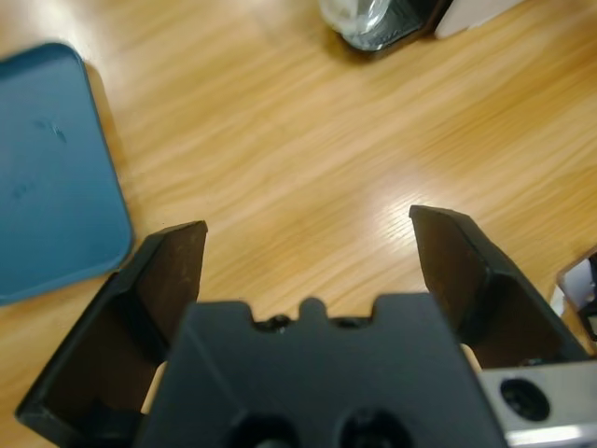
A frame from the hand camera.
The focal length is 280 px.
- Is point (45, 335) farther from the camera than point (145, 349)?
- yes
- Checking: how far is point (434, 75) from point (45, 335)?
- 46.7 cm
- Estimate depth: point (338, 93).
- 28.3 cm
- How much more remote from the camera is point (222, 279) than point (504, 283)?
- 19.8 cm
